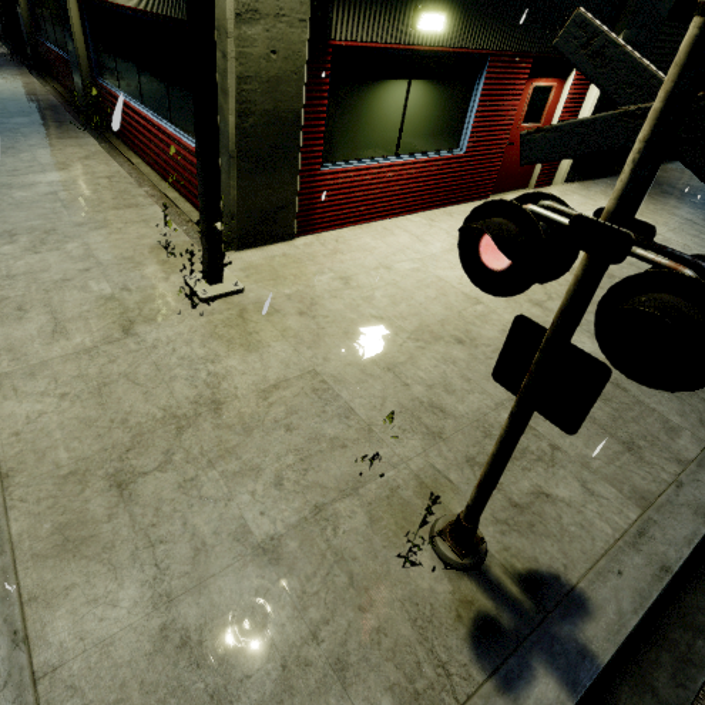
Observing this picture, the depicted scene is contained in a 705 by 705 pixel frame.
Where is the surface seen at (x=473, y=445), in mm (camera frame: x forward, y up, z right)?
(3870, -742, 980)

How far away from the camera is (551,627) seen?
2.84 meters

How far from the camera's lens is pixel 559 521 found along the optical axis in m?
3.43

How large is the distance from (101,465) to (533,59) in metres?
9.03

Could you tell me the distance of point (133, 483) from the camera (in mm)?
3135

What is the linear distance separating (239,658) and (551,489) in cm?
246

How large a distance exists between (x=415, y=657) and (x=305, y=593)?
26.6 inches

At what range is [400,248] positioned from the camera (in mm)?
6638

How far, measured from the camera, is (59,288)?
476 cm

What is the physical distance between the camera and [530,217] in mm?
1834

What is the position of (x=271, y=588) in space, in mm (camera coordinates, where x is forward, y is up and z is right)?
(2762, -1379, -485)

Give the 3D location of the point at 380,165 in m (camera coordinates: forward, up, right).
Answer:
(6.92, 2.91, 0.43)

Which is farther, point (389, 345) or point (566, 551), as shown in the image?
point (389, 345)

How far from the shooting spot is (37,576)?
260cm

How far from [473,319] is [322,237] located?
2582 millimetres

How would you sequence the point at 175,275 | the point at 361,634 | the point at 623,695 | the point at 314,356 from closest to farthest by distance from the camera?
the point at 361,634, the point at 623,695, the point at 314,356, the point at 175,275

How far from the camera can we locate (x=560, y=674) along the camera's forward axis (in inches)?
105

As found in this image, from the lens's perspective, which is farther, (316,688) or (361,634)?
(361,634)

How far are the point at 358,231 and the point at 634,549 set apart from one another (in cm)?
515

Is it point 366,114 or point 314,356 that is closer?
point 314,356

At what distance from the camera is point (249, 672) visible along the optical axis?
2.44 metres

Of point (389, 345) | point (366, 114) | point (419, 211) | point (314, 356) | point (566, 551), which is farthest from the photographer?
point (419, 211)

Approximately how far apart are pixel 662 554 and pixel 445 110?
663 cm
